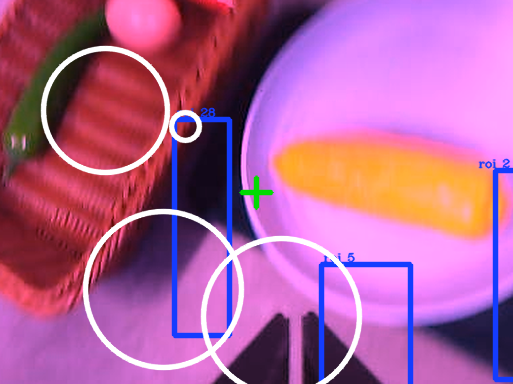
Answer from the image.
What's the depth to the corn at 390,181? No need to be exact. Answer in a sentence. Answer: Relative to the camera, the corn at 390,181 sits at a depth of 31 centimeters.
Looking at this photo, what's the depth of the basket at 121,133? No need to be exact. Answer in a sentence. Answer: Along the camera's viewing axis, the basket at 121,133 is 44 centimeters out.
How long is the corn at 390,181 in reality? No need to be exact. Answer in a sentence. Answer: The overall length of the corn at 390,181 works out to 13 centimeters.
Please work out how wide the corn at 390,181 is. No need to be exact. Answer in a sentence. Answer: A gripper closing on the corn at 390,181 needs an opening of about 5 centimeters.
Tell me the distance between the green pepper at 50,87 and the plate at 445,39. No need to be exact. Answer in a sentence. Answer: distance from the green pepper at 50,87 to the plate at 445,39 is roughly 28 centimeters
